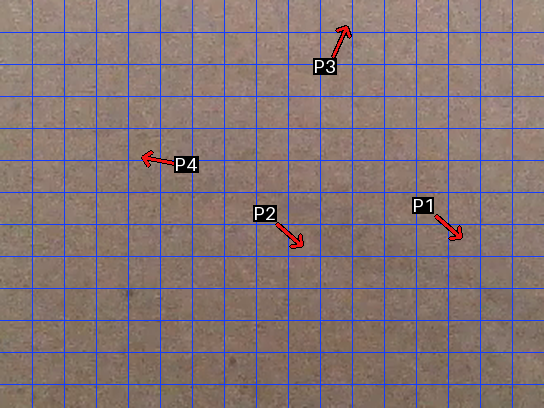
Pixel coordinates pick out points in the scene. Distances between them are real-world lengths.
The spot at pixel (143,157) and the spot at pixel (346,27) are 2.0 centimetres apart.
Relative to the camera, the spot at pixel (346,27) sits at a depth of 5.4 centimetres.
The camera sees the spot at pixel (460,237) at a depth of 5.2 centimetres.
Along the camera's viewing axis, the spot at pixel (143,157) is 5.3 centimetres out.
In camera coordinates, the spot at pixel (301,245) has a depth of 5.2 centimetres.
